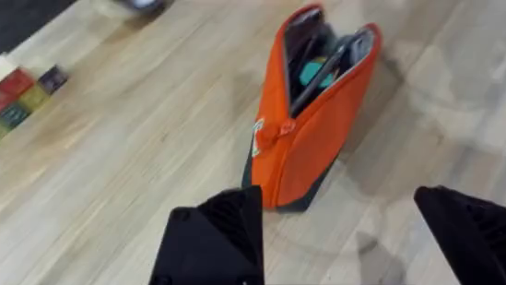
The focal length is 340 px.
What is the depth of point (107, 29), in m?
0.467
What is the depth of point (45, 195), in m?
0.370
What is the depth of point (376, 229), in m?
0.351
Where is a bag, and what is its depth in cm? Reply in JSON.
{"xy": [320, 65], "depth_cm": 39.6}
